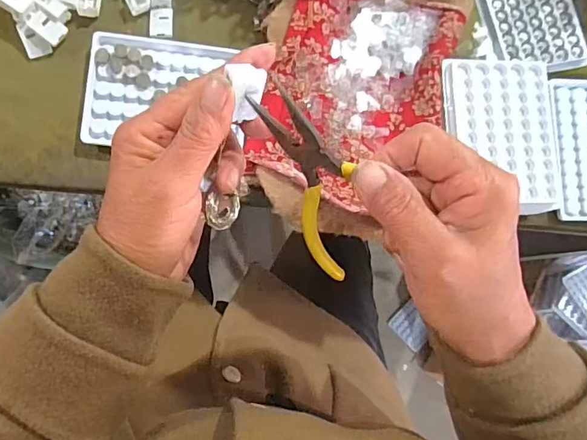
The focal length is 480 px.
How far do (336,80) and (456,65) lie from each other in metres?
0.099

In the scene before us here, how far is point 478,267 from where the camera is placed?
226 mm

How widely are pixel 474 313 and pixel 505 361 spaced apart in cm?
3.4

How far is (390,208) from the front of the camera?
0.233 metres

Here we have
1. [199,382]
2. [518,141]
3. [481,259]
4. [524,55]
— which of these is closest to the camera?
[481,259]

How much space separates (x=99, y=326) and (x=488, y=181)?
0.204m

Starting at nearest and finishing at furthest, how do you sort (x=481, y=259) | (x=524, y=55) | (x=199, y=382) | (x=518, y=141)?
(x=481, y=259) < (x=199, y=382) < (x=518, y=141) < (x=524, y=55)

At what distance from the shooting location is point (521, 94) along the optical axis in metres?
0.425

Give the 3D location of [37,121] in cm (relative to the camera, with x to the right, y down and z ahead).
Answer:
(-20.9, -8.0, 36.9)

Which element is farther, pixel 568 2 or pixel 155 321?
pixel 568 2

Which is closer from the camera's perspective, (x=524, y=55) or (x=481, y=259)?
(x=481, y=259)

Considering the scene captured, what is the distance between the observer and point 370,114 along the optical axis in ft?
1.373

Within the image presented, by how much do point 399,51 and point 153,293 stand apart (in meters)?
0.307

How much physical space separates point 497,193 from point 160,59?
285 millimetres

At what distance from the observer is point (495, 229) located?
229 millimetres

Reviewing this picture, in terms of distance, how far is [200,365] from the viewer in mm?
379

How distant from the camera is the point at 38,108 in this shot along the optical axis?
371 mm

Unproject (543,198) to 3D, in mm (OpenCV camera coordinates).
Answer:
(202, -17, 416)

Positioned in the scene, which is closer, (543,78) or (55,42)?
(55,42)

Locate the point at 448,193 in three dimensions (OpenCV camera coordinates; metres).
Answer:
(0.073, -0.012, 0.239)

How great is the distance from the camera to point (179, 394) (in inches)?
14.32

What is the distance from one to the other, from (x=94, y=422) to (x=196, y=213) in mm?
126

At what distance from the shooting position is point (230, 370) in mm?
377
